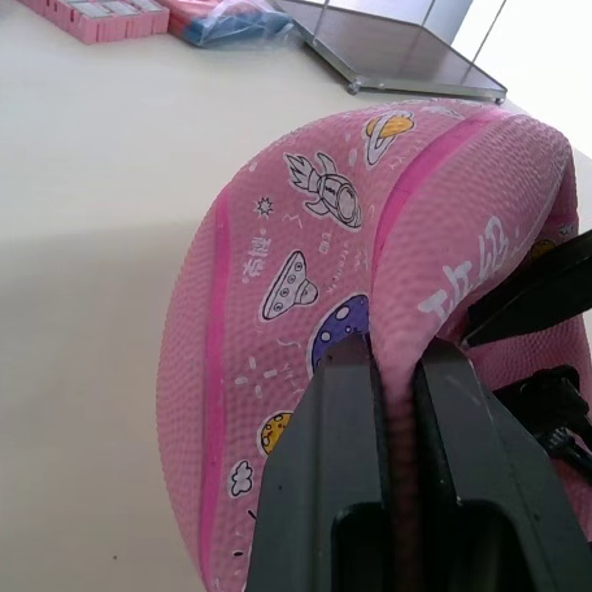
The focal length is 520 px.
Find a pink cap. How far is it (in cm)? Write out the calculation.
Location: (349, 296)
Endpoints: (196, 564), (459, 101)
Size in the image = sqrt((459 - 196)^2 + (564 - 101)^2) = 532 px
Physical size: about 12.4 cm
Depth = focal length * physical size / size in the image = 520 * 12.4 / 532 = 12.1 cm
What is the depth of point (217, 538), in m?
0.12
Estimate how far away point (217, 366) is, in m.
0.13
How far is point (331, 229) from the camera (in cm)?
12.2
